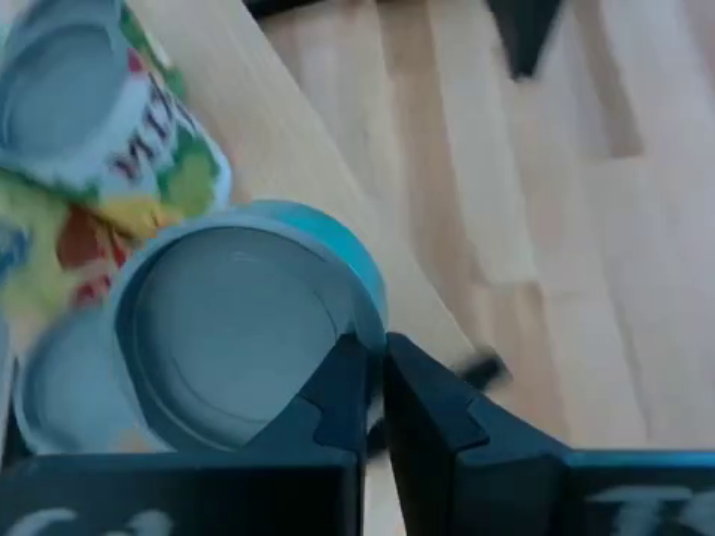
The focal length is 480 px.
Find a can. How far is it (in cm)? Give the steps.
Position in the image: (119, 151)
Edges: (48, 187), (164, 86)
Size in pixels = √((164 − 48)² + (187 − 86)²) = 154 px
Real size ≈ 5.9 cm
Distance from the camera = focal length × real size ÷ size in pixels = 480 × 5.9 ÷ 154 = 18.4 cm
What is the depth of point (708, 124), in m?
0.330
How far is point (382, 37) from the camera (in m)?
0.420
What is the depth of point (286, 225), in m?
0.101
